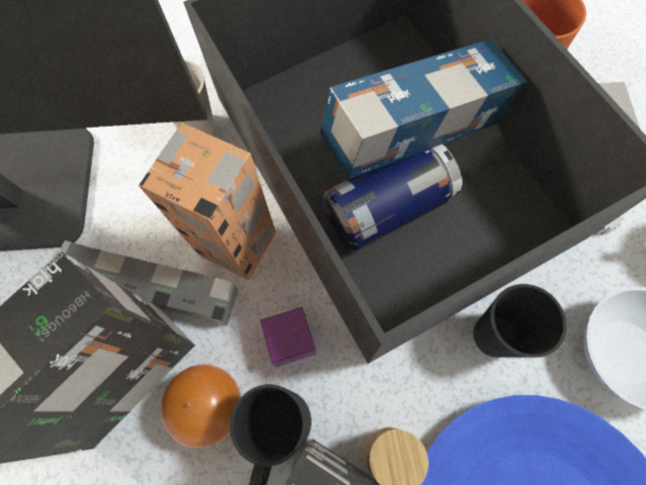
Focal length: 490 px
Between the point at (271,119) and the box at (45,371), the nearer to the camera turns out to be the box at (45,371).
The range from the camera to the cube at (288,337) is 51.0 centimeters.
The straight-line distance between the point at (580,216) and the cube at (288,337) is 35.9 centimeters.
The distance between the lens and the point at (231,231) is 45.2 centimeters.
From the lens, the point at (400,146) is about 50.2 centimeters away.
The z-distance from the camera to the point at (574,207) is 56.7 centimeters.
